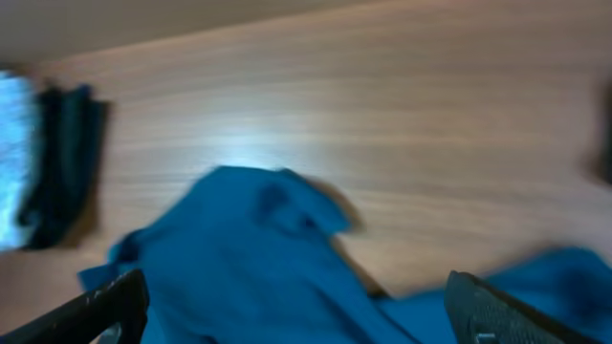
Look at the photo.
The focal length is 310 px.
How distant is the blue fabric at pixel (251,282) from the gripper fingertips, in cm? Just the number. 28.7
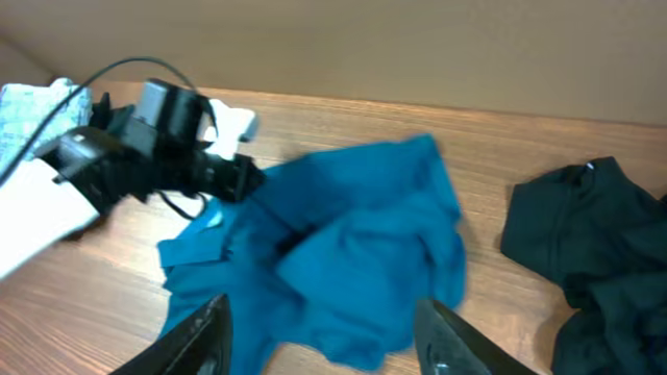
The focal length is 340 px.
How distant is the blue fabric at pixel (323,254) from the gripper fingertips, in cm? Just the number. 35.9
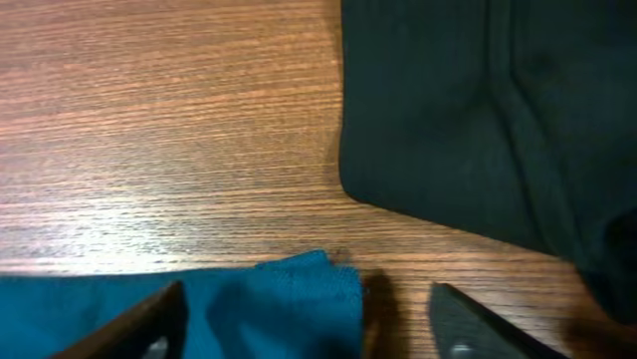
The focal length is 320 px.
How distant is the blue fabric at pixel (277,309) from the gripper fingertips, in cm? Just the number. 1.9
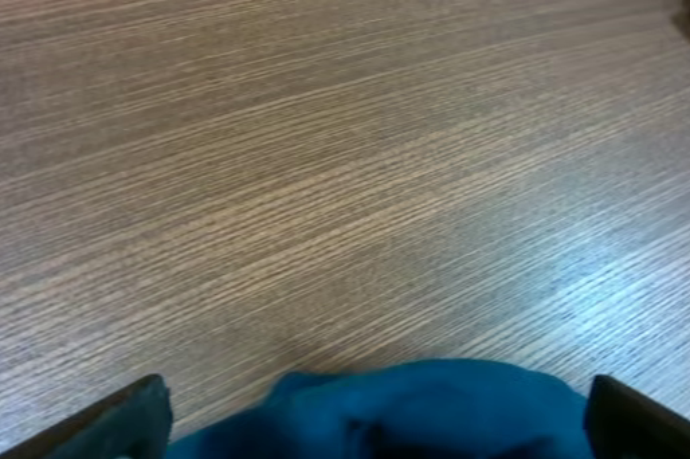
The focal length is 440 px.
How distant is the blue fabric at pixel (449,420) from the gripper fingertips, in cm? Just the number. 5.6
